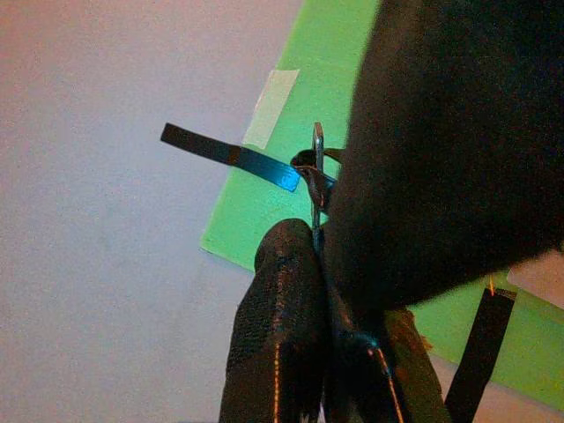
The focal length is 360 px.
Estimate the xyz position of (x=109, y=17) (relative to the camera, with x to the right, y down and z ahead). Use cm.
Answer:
(-17.5, -19.9, 36.1)

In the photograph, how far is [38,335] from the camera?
0.330 meters

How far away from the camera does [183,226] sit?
30.7cm

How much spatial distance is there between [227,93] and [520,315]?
0.909 ft

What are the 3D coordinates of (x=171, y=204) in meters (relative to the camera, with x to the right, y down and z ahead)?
(-0.097, -0.008, 0.312)

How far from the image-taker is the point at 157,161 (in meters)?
0.322

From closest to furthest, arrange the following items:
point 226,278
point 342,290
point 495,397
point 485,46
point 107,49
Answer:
point 485,46, point 342,290, point 495,397, point 226,278, point 107,49

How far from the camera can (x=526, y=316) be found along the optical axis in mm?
230

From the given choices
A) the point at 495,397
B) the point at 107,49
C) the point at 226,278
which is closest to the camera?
the point at 495,397

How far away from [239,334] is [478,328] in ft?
0.752

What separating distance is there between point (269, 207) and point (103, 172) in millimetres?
167

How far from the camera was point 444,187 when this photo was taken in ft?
0.121

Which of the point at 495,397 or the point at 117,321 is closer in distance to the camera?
the point at 495,397

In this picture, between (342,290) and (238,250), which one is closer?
(342,290)

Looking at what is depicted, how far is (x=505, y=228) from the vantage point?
0.034m

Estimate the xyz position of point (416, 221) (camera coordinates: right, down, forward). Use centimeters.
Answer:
(1.5, 0.1, 4.2)

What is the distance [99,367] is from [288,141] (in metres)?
0.252

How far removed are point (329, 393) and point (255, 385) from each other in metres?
0.016

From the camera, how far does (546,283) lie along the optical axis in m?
0.224

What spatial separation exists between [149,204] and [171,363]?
0.135 metres

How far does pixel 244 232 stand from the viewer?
0.963 ft

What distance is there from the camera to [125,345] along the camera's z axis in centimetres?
30.6
